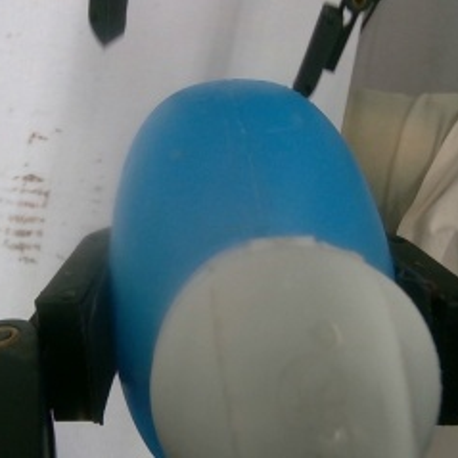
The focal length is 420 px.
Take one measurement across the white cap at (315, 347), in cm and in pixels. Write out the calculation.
Actual size ≈ 4.0 cm
Edge pixels: (156, 347), (434, 347)
Size in the image = 434 − 156 = 278 px
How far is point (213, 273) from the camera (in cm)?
6.1
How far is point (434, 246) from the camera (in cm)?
41.9
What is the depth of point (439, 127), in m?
0.450
